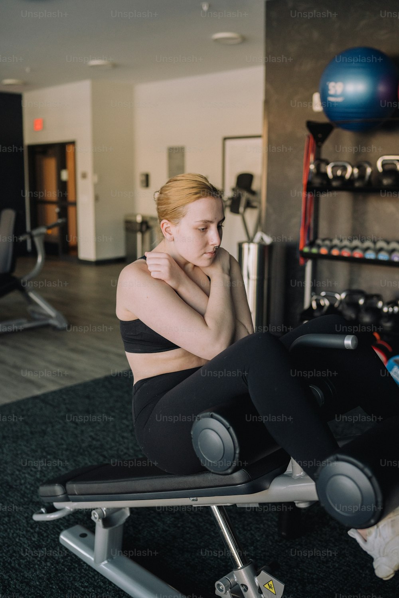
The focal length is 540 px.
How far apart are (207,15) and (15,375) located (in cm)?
294

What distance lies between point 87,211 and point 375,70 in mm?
5007

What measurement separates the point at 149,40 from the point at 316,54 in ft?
6.41

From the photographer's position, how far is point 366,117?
275cm

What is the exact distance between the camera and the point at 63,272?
22.1ft

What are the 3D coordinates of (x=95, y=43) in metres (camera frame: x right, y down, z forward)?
(-0.94, -2.32, 4.89)

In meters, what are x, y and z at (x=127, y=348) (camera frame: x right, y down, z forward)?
(-0.18, 0.12, 1.37)

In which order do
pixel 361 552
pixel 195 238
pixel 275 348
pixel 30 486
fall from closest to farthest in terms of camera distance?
pixel 275 348 < pixel 195 238 < pixel 361 552 < pixel 30 486

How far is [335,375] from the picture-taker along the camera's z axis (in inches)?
47.5

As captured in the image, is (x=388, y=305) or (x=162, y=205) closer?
(x=162, y=205)

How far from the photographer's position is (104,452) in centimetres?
219

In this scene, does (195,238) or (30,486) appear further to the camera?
(30,486)

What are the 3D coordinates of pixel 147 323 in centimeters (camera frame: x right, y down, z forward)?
(-12, 6, 127)

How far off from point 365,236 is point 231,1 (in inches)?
74.9

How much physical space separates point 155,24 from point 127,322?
3.65 meters

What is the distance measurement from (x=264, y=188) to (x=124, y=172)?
392cm

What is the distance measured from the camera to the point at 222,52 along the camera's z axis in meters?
5.16

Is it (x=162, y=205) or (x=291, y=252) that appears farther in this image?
(x=291, y=252)

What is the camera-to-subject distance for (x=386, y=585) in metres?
1.44

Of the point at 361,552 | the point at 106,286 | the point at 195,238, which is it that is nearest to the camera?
the point at 195,238

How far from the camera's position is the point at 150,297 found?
1.25 meters

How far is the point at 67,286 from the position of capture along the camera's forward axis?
229 inches

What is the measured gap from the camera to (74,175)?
7363 mm
